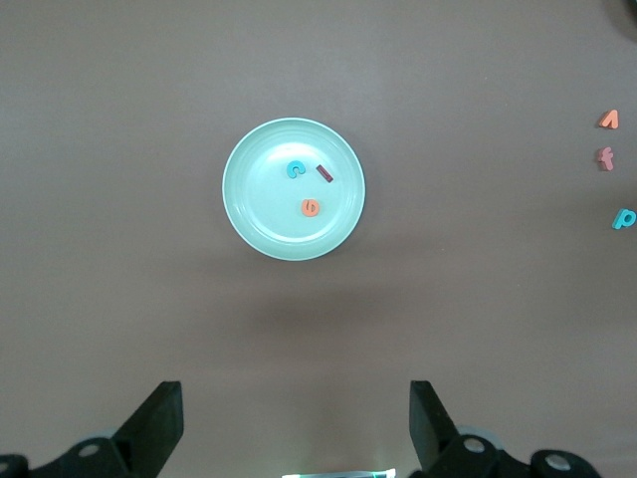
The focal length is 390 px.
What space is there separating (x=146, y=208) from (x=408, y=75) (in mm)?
417

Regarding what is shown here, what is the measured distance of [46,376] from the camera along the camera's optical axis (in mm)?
612

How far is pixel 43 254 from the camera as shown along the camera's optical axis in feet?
1.874

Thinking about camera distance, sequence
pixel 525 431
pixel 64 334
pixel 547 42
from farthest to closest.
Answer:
pixel 525 431, pixel 64 334, pixel 547 42

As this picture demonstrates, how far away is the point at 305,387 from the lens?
0.624 m

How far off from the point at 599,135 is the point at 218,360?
663 mm

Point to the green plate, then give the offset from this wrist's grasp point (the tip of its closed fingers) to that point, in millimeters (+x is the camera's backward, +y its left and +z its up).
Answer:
[250, 209], offset (-389, 92, 111)

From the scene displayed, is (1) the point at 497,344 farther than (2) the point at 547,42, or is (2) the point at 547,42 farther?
(1) the point at 497,344

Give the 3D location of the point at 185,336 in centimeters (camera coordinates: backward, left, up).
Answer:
(-60.2, 21.3, -14.5)

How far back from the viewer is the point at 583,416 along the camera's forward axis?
644mm

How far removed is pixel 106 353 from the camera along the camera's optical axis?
60.6 centimetres

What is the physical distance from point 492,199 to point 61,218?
0.634 m

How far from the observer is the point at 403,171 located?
0.557 metres

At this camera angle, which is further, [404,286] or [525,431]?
[525,431]

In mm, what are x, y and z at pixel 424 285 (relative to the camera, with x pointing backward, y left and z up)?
(-591, -158, -64)

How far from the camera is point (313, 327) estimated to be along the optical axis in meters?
0.602

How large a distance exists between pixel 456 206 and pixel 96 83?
21.11 inches

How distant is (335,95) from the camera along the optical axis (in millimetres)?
533
